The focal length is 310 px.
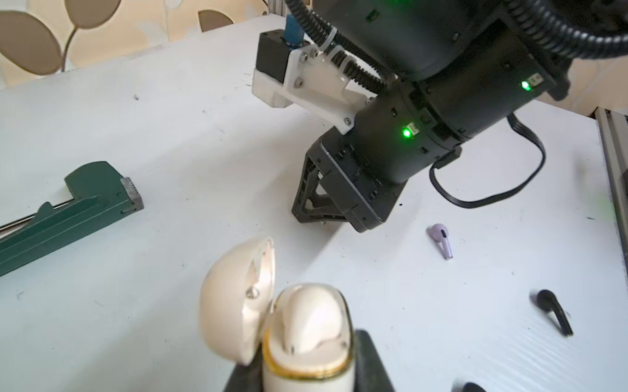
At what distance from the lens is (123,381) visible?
0.189 m

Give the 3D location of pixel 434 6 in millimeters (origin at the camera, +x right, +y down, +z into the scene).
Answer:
(48, -71, 119)

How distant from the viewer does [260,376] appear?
0.233 ft

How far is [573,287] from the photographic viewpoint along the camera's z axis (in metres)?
0.272

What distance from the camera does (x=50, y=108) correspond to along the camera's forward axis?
366 millimetres

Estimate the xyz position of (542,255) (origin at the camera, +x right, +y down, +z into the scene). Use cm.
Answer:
(21.0, 5.0, 29.3)

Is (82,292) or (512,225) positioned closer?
(82,292)

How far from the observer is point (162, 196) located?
0.289 meters

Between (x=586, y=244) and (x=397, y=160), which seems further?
(x=586, y=244)

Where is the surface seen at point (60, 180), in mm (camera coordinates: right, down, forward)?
(-242, -15, 289)

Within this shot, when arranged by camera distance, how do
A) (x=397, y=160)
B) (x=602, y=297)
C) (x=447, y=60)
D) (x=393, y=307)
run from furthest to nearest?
1. (x=602, y=297)
2. (x=393, y=307)
3. (x=397, y=160)
4. (x=447, y=60)

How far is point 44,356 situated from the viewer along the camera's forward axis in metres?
0.192

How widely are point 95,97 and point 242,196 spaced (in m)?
0.264

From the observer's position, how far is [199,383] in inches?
7.57

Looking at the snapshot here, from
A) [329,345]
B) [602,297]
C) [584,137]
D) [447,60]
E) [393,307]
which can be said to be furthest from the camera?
[584,137]

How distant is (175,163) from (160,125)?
0.075 meters

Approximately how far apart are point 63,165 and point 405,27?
341mm

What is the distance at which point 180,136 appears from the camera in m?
0.355

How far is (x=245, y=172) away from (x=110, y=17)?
0.385 meters

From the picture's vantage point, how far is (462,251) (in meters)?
0.285

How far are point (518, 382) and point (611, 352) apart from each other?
0.084 m

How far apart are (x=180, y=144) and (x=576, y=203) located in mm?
447
